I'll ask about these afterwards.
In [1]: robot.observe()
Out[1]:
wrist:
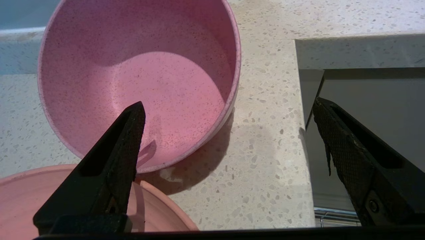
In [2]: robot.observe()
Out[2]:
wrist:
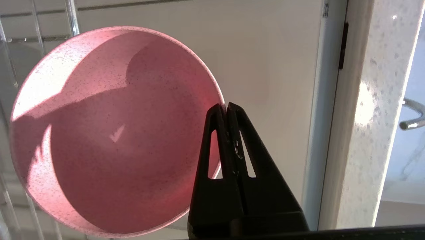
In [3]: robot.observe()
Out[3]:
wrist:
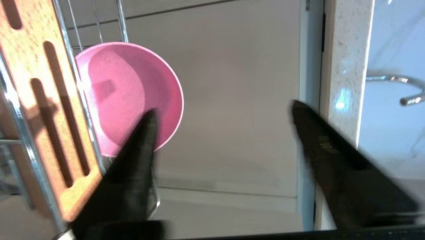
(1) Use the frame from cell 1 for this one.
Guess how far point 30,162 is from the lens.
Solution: The photo places point 30,162 at a depth of 16.6 cm.
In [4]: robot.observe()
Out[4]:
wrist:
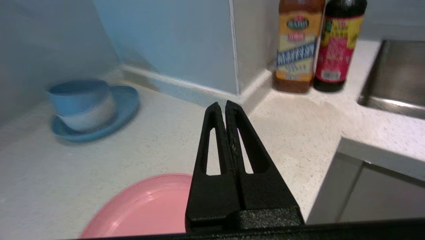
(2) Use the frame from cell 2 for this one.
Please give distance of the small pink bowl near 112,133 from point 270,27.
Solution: distance from the small pink bowl near 112,133 to point 270,27 is roughly 18.1 cm
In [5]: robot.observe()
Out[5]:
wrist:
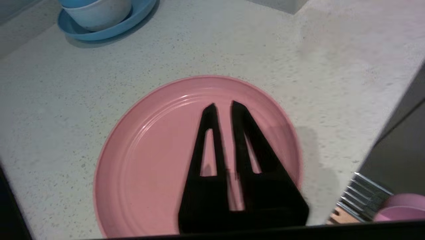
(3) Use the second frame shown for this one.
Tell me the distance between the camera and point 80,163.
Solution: Point 80,163 has a depth from the camera of 17.2 cm.
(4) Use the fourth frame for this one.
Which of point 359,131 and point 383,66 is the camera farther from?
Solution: Out of point 359,131 and point 383,66, the one further from the camera is point 383,66.
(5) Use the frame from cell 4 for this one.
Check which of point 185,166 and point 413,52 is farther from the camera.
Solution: Of point 185,166 and point 413,52, the one with the larger depth is point 413,52.
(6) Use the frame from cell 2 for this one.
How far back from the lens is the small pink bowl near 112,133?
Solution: The depth at the small pink bowl near 112,133 is 18.8 cm.
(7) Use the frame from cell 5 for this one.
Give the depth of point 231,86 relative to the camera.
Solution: The depth of point 231,86 is 25.7 cm.
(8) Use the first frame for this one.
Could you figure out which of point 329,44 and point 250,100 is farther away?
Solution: Given point 329,44 and point 250,100, the farther one from the lens is point 329,44.
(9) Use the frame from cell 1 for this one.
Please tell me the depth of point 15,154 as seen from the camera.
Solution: From the lens, point 15,154 is about 17.3 cm away.
